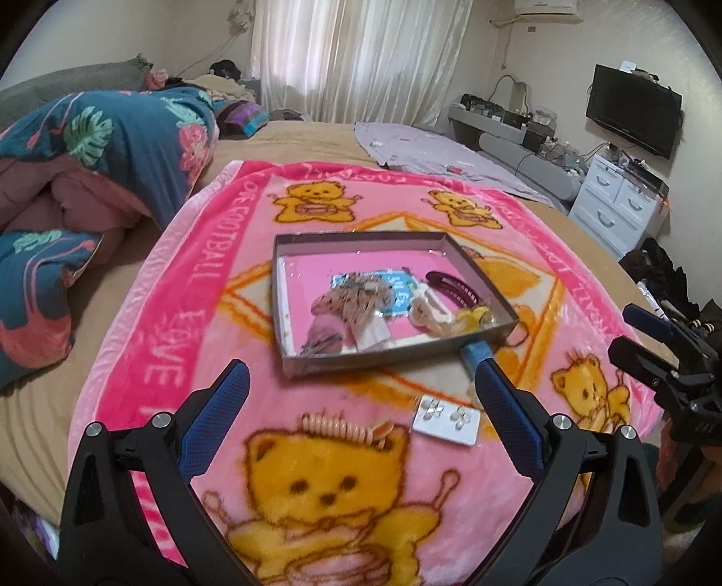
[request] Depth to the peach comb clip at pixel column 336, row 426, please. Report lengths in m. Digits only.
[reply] 0.221
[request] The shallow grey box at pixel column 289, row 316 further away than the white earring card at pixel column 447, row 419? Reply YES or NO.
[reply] YES
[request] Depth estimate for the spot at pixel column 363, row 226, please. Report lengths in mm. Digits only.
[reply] 527
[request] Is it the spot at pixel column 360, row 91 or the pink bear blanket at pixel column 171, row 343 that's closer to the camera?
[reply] pink bear blanket at pixel column 171, row 343
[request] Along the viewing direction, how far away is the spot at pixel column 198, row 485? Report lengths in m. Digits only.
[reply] 0.166
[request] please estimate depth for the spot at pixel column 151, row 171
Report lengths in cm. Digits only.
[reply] 34.1
